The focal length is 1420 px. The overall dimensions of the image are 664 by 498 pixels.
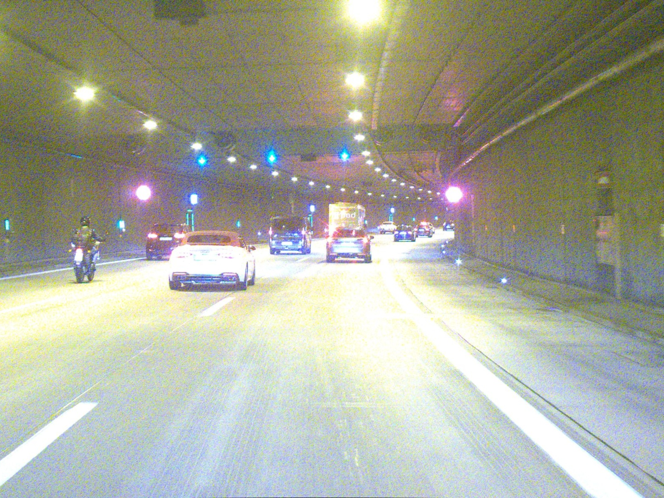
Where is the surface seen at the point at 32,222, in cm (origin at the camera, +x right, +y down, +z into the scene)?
(-1019, -90, 4815)

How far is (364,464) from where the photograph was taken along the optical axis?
917 centimetres

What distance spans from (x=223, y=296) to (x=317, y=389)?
16758 millimetres

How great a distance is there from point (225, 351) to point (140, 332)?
10.0 ft

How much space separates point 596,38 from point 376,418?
14.7 m

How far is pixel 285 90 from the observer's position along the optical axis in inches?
1505

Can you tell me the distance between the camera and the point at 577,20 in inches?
986

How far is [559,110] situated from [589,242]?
3269mm

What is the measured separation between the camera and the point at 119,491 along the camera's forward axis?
833cm

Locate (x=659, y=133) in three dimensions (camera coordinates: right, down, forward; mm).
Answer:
(5303, -1867, 23083)

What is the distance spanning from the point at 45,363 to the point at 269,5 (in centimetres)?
962

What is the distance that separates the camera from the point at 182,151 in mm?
69557

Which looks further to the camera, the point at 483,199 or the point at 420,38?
the point at 483,199

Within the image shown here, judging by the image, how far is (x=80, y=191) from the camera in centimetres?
5618

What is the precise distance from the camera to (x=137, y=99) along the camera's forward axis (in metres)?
37.7

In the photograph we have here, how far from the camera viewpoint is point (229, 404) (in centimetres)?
1220

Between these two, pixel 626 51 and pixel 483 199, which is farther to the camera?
pixel 483 199

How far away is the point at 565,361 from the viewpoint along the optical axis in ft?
53.8

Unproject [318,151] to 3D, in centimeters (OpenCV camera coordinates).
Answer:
(-69, -483, 7076)

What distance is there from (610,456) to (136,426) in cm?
353

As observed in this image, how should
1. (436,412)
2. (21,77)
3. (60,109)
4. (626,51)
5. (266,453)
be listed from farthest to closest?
(60,109) → (21,77) → (626,51) → (436,412) → (266,453)

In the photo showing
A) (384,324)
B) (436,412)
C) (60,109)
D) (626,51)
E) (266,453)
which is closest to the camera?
(266,453)

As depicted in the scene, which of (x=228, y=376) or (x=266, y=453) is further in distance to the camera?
(x=228, y=376)
